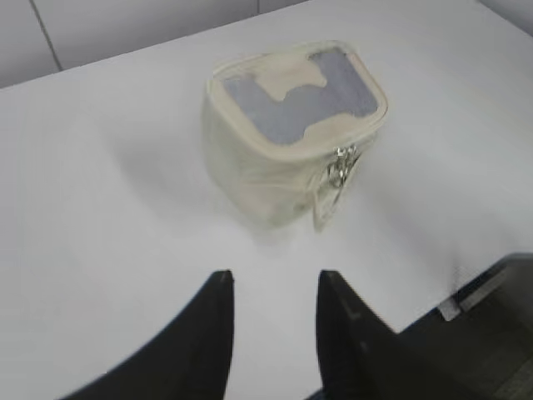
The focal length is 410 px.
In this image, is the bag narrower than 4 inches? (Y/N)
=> N
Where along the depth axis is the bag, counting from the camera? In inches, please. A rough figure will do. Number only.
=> 17
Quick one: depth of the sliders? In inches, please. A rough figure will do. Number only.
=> 18
